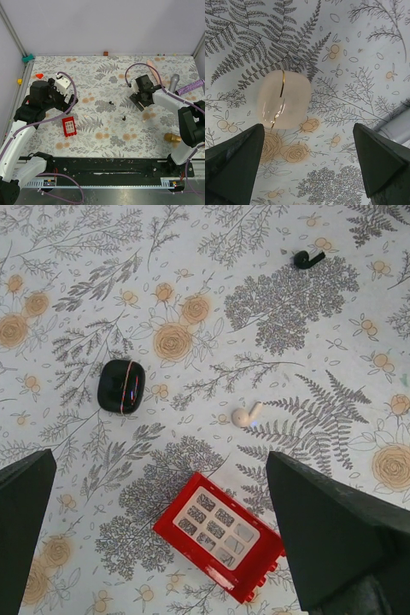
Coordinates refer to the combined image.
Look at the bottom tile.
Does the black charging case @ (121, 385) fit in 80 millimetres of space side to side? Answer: yes
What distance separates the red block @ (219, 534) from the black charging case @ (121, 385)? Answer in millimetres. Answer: 167 millimetres
